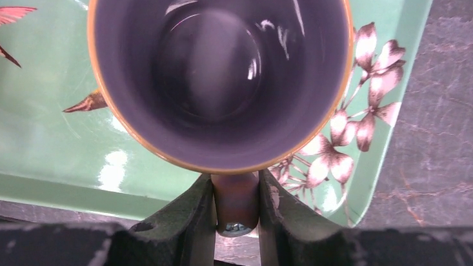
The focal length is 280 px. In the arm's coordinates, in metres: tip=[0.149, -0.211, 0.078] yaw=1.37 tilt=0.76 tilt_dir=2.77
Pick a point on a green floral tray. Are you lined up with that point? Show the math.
Green floral tray: pixel (50, 157)
Where the gripper would land if it went straight down: (236, 173)
Error right in the picture ≈ -0.122 m
Error up in the picture ≈ 0.000 m
Picture right, in the arm's axes = (cos(yaw), sin(yaw)) = (cos(1.37), sin(1.37)) = (0.199, 0.980)
Picture up, in the arm's axes = (-sin(yaw), cos(yaw)) = (-0.980, 0.199)
Move = error right · picture right + error up · picture up = -0.122 · (0.199, 0.980) + 0.000 · (-0.980, 0.199) = (-0.024, -0.120) m
Target = tip + move = (0.149, -0.211) + (-0.024, -0.120) = (0.125, -0.331) m
Length of the move = √((-0.024)² + (-0.120)²) = 0.122 m
Lined up (within 0.02 m)? 0.122 ≥ 0.02, so no
